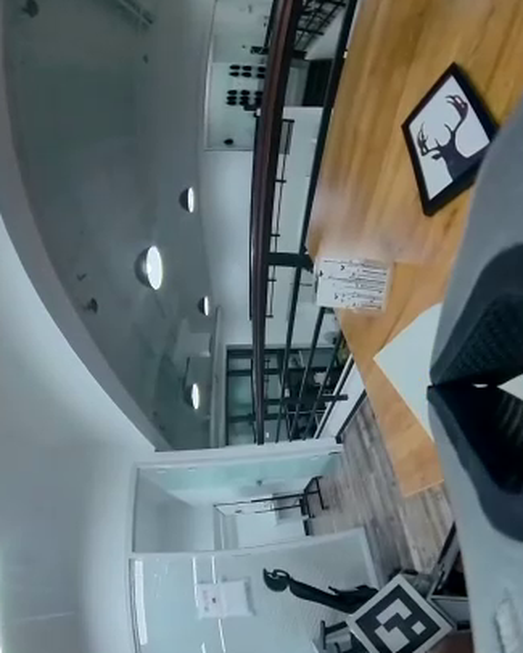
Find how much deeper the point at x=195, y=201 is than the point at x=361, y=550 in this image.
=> approximately 401 centimetres
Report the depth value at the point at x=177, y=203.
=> approximately 523 centimetres
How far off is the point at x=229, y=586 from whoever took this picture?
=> approximately 142 centimetres
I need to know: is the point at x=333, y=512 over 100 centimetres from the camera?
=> yes
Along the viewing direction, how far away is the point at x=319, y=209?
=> approximately 87 centimetres
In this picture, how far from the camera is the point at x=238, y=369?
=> approximately 630 centimetres
